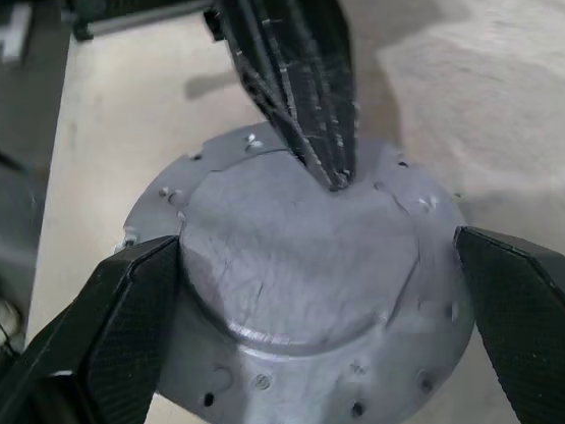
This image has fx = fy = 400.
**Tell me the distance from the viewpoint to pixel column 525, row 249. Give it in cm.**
7.7

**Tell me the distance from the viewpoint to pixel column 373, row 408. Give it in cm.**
7.9

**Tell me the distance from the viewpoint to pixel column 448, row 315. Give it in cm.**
8.9

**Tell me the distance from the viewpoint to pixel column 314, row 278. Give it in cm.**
9.2

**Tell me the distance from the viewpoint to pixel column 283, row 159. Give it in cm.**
11.2

